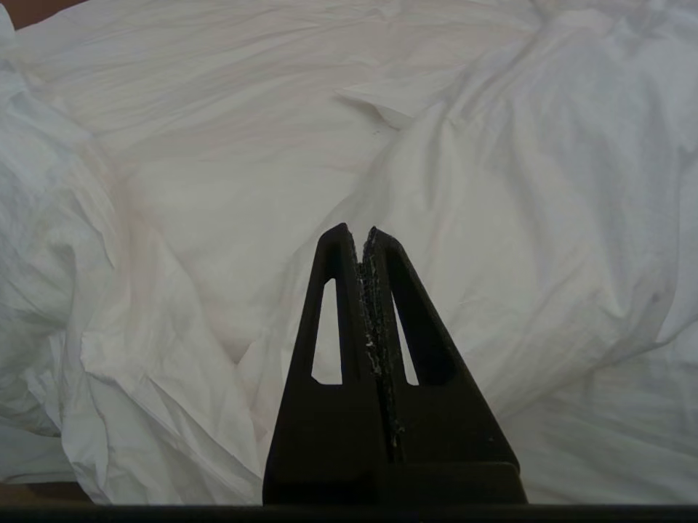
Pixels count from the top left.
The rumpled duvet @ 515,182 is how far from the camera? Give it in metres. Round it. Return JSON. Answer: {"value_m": 0.38}
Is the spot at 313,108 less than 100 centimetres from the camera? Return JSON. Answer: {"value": true}
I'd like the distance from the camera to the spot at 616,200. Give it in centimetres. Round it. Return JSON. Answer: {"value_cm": 37}
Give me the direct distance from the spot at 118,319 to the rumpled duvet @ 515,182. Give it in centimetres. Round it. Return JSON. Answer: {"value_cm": 31}
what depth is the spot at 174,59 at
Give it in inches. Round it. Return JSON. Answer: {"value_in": 31}
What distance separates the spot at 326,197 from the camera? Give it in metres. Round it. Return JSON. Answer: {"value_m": 0.44}
